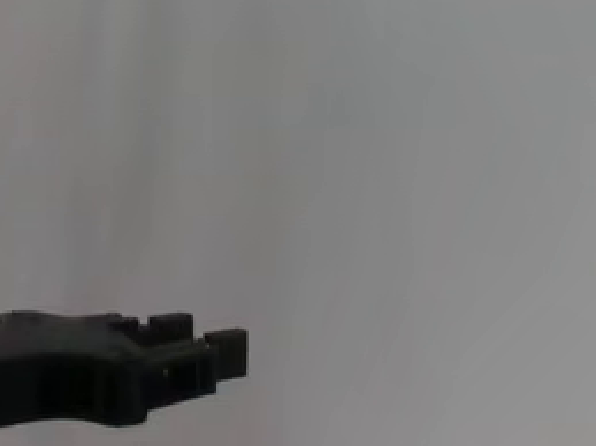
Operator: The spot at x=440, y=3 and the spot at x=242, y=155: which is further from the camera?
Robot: the spot at x=242, y=155
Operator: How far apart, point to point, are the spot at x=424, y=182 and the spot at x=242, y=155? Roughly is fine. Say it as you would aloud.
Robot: fifteen centimetres
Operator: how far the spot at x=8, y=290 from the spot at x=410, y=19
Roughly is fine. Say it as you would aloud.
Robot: forty-eight centimetres
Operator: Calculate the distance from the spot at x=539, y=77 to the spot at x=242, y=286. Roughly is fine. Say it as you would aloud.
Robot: twenty-three centimetres
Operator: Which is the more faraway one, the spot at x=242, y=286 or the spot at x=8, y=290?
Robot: the spot at x=8, y=290
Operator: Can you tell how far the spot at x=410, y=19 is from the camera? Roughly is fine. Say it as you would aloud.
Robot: sixty-six centimetres
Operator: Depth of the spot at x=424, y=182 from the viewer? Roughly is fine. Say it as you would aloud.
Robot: sixty-four centimetres
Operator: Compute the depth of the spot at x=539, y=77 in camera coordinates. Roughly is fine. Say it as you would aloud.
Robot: fifty-nine centimetres
